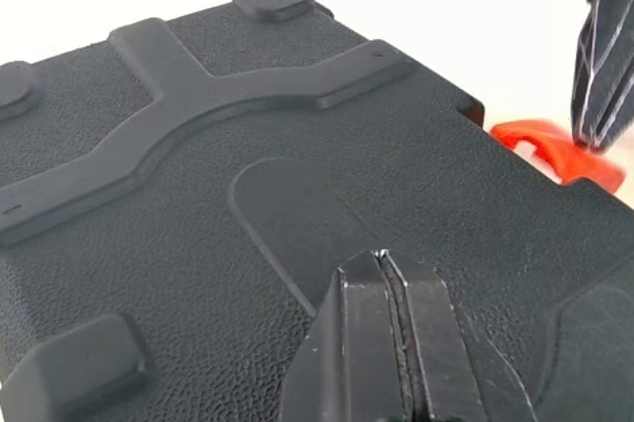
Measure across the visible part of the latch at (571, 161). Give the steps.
Physical span ≈ 3.6 cm
Edge pixels: (508, 121), (616, 191)
Apparent span = √((616 - 508)² + (191 - 121)²) = 129 px
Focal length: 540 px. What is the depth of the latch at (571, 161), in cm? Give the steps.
Distance = focal length · physical span / apparent span = 540 · 3.6 / 129 = 15.1 cm
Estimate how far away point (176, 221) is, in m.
0.13
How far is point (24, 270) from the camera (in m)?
0.12
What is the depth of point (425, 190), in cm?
13.5
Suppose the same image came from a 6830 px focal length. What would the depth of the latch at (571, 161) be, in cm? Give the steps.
Distance = focal length · physical span / apparent span = 6830 · 3.6 / 129 = 190.6 cm
